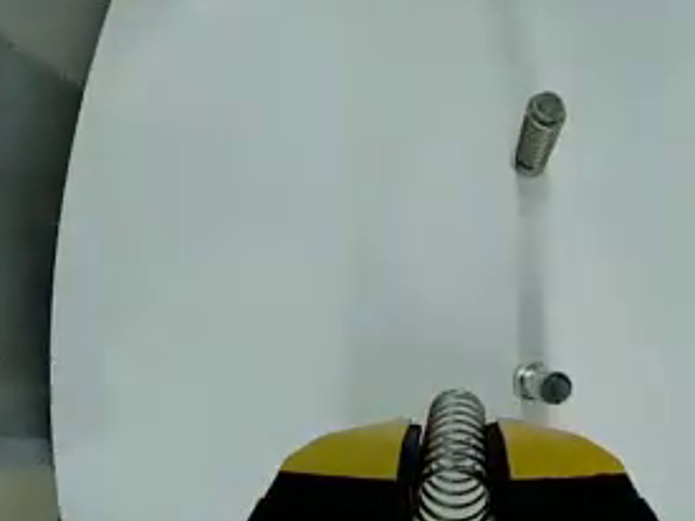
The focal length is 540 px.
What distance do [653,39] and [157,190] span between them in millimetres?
279

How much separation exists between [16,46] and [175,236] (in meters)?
0.197

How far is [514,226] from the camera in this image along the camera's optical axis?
232mm

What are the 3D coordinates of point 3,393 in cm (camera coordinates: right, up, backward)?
(-19.7, -7.9, -25.1)

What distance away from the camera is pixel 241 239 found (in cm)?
25.6

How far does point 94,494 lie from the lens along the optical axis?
24.6 centimetres

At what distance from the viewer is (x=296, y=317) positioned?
24.3 centimetres

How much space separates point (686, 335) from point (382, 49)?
20.7cm

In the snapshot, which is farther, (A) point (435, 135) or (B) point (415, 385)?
(A) point (435, 135)

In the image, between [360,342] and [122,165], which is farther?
[122,165]

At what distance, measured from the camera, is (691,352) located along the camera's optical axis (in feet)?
0.669

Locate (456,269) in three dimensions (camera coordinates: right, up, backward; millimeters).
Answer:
(48, -4, -233)

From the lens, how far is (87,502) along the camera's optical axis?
24.6 cm

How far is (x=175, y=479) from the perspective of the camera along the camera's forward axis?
0.786ft

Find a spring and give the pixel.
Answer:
[451,471]

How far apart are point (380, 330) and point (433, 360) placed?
0.027 meters

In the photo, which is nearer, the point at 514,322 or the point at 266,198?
the point at 514,322

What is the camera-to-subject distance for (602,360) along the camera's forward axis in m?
0.212
